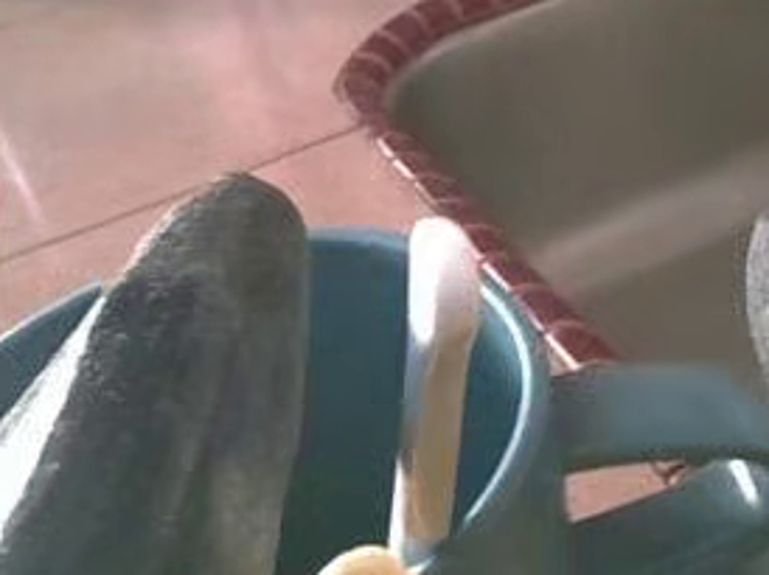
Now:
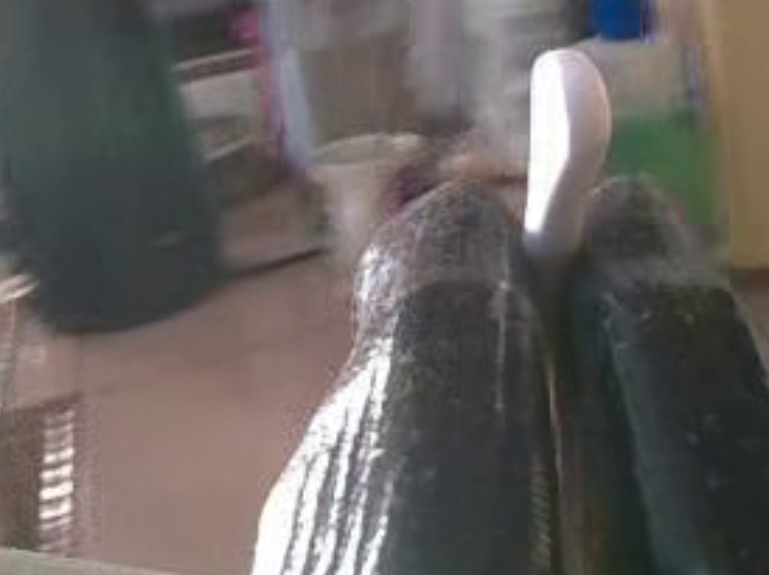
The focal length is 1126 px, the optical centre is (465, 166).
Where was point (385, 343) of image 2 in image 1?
on the gripper
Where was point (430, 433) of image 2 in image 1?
on the gripper
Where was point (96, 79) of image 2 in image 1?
out of view
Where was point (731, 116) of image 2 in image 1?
out of view
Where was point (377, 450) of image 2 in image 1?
on the gripper
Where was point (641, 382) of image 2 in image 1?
on the gripper
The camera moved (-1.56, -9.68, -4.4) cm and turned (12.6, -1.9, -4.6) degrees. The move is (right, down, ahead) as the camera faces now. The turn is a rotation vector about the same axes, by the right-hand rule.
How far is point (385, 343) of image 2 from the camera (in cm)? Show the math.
Same point in image 1: it moves with the camera, so can't triangulate
Depth by eye ≈ 7.0 cm
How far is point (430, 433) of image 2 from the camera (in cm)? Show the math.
Same point in image 1: it moves with the camera, so can't triangulate
Depth by eye ≈ 6.1 cm
